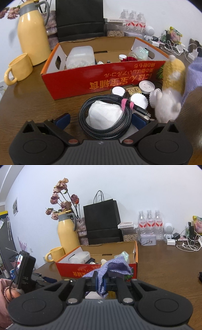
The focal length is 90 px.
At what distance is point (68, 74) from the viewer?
156 millimetres

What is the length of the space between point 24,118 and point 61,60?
0.201 m

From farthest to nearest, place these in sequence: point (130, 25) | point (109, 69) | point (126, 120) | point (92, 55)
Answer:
point (130, 25)
point (92, 55)
point (109, 69)
point (126, 120)

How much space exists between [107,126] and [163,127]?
0.088 m

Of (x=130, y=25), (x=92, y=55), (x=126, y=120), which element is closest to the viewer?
(x=126, y=120)

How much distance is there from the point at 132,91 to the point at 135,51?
0.153 m

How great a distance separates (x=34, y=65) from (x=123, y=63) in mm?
381

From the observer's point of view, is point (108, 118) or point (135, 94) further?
point (135, 94)

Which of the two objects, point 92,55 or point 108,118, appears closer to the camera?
point 108,118

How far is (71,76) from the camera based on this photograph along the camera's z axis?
0.161m

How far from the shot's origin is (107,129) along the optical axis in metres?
0.131

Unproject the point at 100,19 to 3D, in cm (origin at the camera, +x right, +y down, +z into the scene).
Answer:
(-0.1, -38.0, 38.9)

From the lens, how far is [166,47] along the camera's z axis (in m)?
0.541

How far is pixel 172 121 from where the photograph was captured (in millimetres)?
76

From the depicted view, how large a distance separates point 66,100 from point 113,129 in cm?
12.0

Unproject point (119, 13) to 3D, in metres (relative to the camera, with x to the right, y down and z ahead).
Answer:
(0.121, -0.519, 0.458)

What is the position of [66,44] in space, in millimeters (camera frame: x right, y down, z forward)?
(-134, -180, 311)

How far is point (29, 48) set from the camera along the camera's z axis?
27.2 centimetres

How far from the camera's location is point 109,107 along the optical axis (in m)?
0.162

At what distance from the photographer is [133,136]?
0.065 metres

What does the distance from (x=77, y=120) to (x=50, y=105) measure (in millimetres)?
74

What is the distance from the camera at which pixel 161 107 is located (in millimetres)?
125
